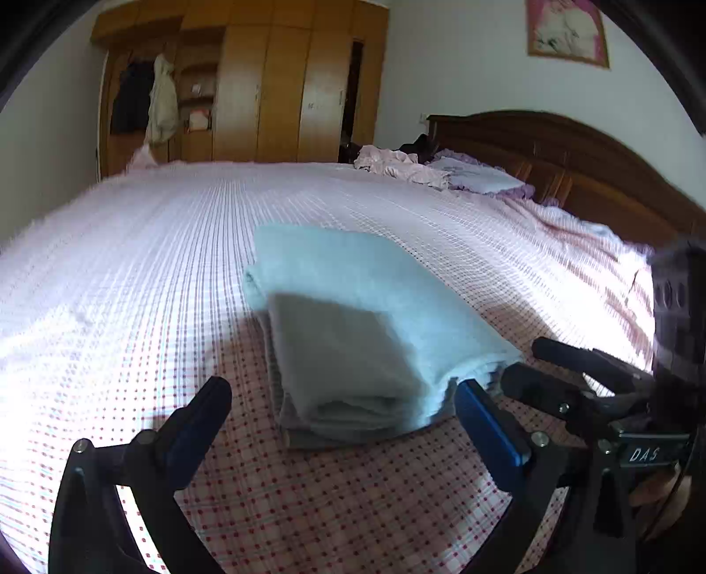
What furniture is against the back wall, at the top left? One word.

Wardrobe

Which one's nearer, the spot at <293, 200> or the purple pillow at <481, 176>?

The spot at <293, 200>.

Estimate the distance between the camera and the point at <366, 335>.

14.3 centimetres.

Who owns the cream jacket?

Can't tell from the photo.

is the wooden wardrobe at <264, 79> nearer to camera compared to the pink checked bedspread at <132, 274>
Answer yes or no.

No.

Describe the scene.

A folded pale blue-green cloth lies on a bed with a pink-and-white checked cover, between the dark jaws of a gripper. Behind it are a wooden wardrobe with hanging clothes, a dark wooden headboard and some bedding. A framed picture hangs on the pale wall.

